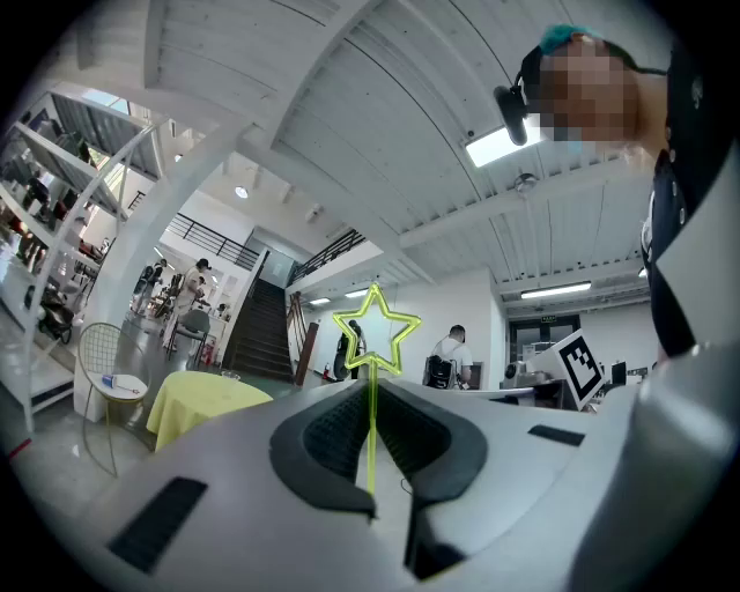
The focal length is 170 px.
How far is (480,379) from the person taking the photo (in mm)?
1917

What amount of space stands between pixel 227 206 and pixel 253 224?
1.35 m

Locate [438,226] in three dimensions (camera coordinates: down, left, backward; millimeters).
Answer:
(-841, -822, -1961)

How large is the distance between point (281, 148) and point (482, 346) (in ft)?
11.13

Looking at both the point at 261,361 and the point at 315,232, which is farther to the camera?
the point at 315,232

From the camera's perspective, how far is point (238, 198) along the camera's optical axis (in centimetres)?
547.4

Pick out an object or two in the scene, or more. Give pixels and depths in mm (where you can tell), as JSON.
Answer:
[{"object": "yellow desk", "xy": [202, 399]}, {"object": "star stick", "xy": [372, 337], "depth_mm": 3691}]

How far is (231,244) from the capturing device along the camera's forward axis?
213.66 inches

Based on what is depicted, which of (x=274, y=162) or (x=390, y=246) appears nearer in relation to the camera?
(x=274, y=162)

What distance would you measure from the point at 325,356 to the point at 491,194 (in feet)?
16.39

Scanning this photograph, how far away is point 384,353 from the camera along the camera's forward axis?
10.754 feet

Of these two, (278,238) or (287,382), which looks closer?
(287,382)

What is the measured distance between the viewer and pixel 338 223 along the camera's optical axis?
6.99 m

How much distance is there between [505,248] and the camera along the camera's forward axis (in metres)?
2.08

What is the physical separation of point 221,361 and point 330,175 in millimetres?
3112

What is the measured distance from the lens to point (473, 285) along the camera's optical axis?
2590 mm

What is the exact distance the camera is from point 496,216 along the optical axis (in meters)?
1.69

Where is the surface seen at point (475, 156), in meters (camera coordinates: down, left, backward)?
(-0.969, -0.731, -0.920)
